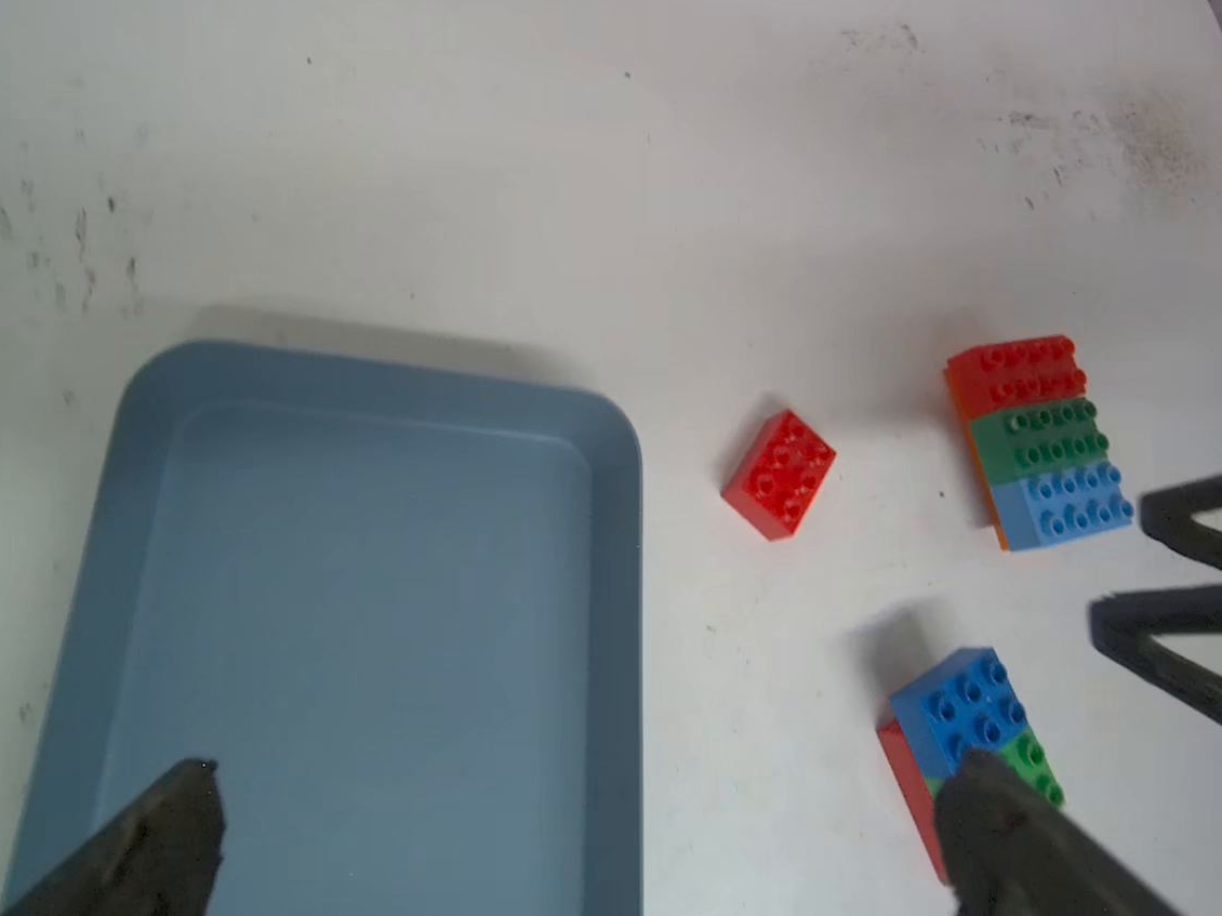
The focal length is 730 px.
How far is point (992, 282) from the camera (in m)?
0.440
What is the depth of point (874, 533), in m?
0.361
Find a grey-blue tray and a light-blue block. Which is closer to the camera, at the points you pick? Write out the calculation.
Grey-blue tray: pixel (357, 600), depth: about 28.0 cm
Light-blue block: pixel (1057, 506), depth: about 35.4 cm
Depths: 28.0 < 35.4
Answer: grey-blue tray
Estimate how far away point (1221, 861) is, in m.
0.365
